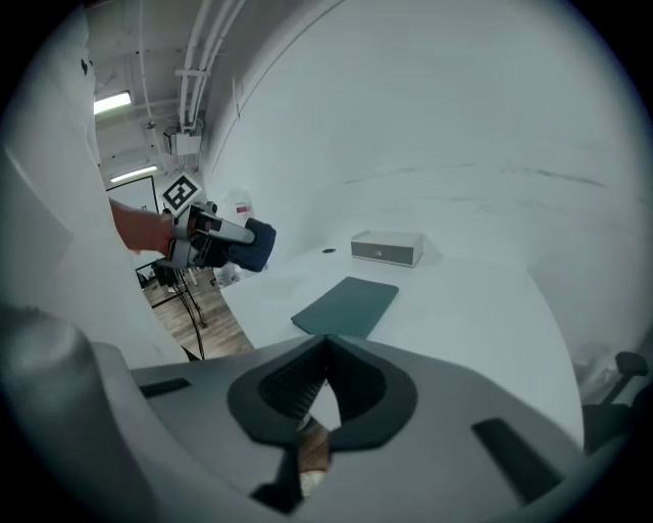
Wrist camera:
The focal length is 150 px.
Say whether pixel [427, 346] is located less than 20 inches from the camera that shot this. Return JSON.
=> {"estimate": true}
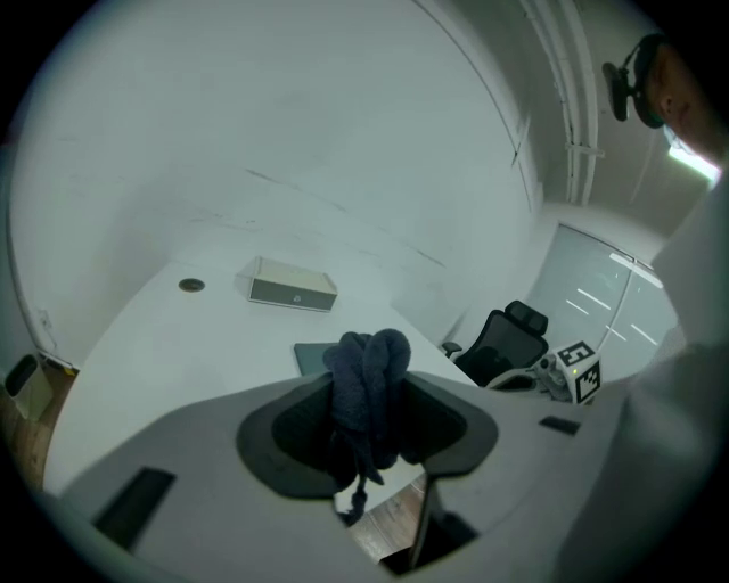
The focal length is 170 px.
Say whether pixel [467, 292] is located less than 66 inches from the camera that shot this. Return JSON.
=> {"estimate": true}
